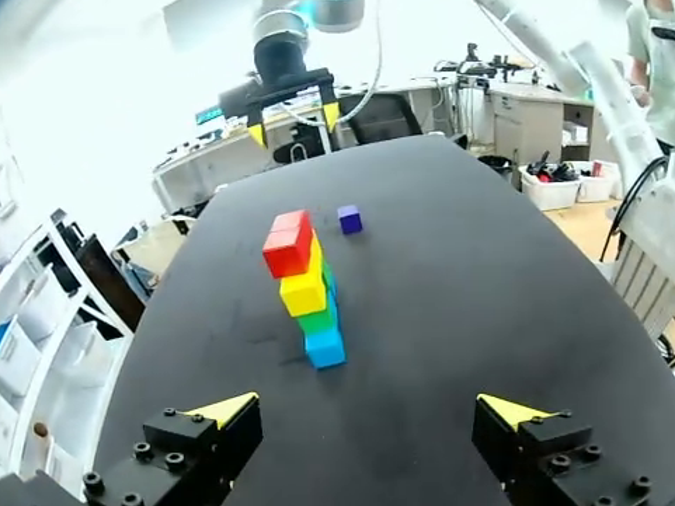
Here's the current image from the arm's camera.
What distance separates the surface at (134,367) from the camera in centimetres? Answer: 33.4 centimetres, roughly.
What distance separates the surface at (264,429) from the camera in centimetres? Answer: 22.9 centimetres, roughly.
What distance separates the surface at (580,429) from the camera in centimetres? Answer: 4.9 centimetres, roughly.
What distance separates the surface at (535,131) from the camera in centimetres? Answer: 155.7 centimetres, roughly.
